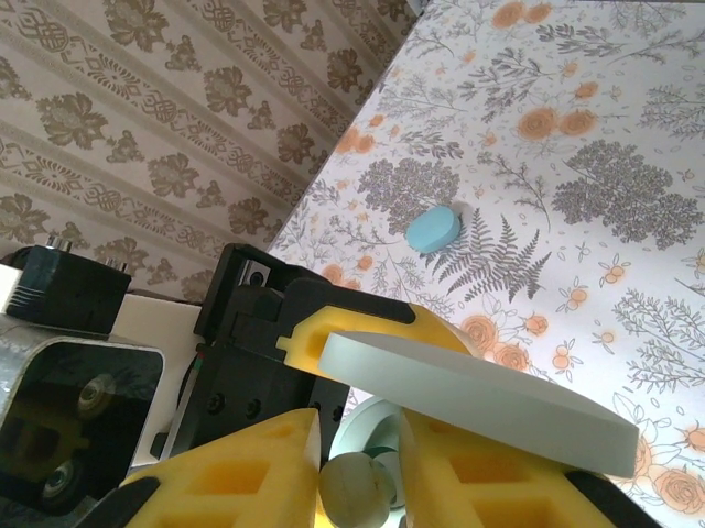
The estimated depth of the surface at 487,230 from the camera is 456 mm.
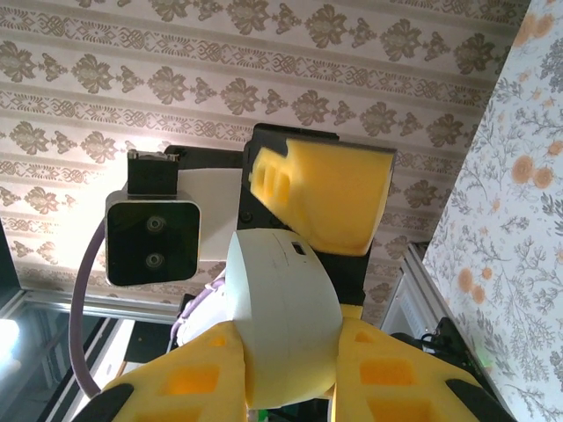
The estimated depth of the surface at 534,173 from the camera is 461 mm.
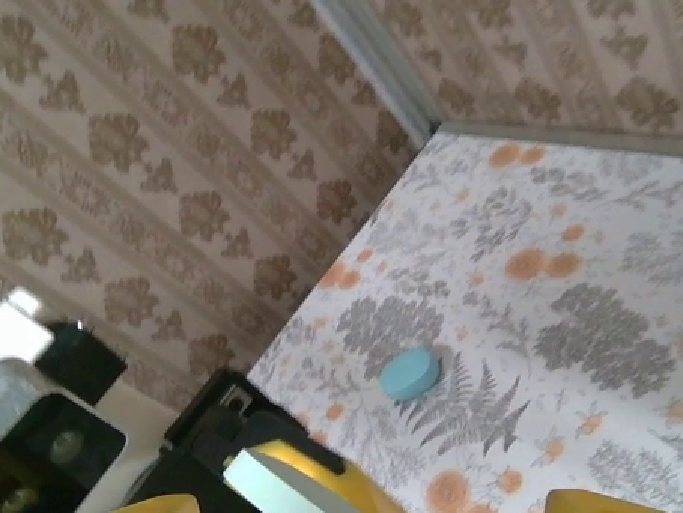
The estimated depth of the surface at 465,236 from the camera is 668 mm.
